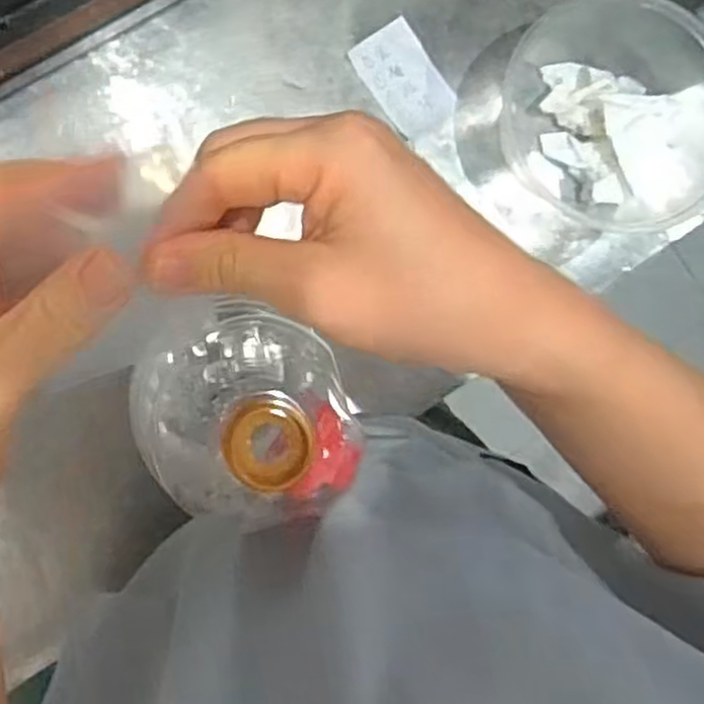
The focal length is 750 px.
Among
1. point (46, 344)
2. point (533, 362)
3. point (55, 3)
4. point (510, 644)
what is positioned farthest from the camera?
point (55, 3)

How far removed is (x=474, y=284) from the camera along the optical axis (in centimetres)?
23.4

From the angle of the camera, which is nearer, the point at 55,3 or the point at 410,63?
the point at 55,3

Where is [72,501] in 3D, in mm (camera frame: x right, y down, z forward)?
(-204, 107, 534)

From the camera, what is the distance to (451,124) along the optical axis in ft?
1.94

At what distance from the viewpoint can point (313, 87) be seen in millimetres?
563

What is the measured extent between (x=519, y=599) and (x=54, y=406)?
352 millimetres

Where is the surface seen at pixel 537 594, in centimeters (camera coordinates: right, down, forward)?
(6.6, 8.8, 32.3)

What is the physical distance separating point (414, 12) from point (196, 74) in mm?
183

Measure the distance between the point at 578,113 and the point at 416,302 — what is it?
43.3cm

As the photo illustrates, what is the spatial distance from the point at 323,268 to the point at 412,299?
2.8 cm

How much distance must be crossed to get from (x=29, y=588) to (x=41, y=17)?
41.6cm

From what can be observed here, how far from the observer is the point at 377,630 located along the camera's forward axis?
28.3 cm

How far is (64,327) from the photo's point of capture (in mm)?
197

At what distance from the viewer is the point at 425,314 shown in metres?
0.23

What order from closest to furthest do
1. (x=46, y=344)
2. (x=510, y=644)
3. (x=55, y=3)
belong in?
(x=46, y=344) < (x=510, y=644) < (x=55, y=3)

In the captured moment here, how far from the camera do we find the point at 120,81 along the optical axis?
20.43 inches

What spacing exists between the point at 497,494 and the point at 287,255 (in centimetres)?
22.5

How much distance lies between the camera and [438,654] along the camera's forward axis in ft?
0.91

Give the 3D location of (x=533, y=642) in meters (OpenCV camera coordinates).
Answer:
(0.057, 0.096, 0.292)

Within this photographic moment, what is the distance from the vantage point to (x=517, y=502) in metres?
0.41

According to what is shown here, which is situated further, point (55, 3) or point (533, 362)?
point (55, 3)
